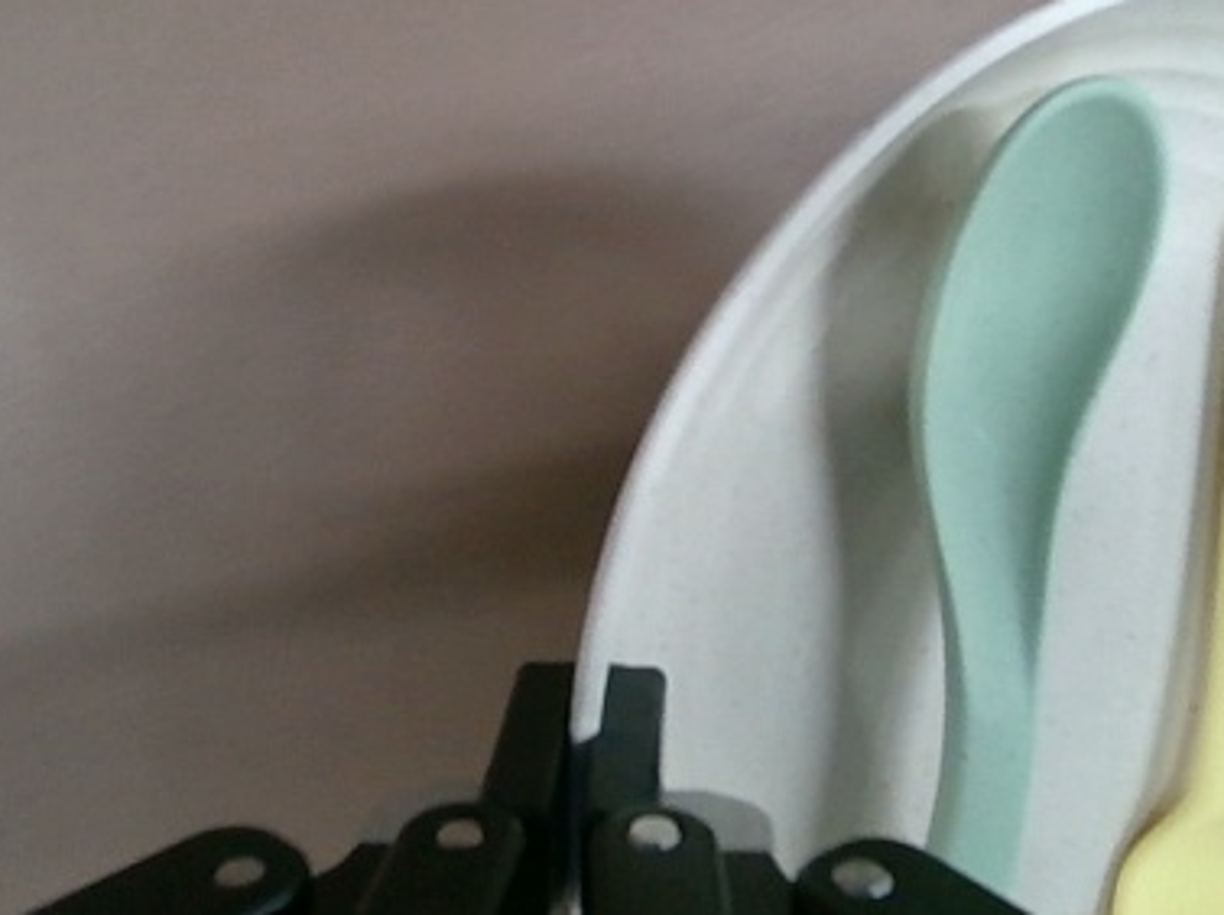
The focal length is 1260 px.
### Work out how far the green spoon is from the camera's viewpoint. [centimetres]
16.3

